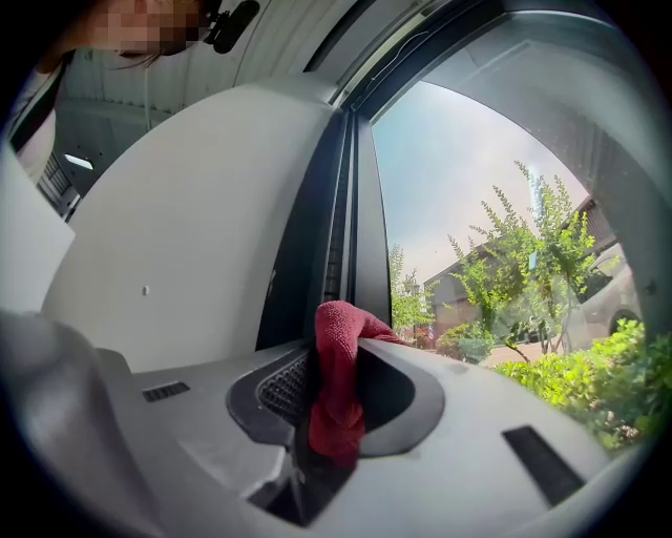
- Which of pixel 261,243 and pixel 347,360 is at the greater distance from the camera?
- Pixel 261,243
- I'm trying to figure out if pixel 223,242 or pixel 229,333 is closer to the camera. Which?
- Pixel 229,333
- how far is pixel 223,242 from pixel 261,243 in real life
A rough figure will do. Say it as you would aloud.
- Thirty-nine millimetres
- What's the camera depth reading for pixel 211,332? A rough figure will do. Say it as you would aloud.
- One hundred three millimetres
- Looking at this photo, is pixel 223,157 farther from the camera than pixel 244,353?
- Yes
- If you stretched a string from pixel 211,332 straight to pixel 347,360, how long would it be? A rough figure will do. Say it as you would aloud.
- One hundred eleven millimetres
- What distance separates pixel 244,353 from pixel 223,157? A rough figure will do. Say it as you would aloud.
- Two hundred twenty-six millimetres
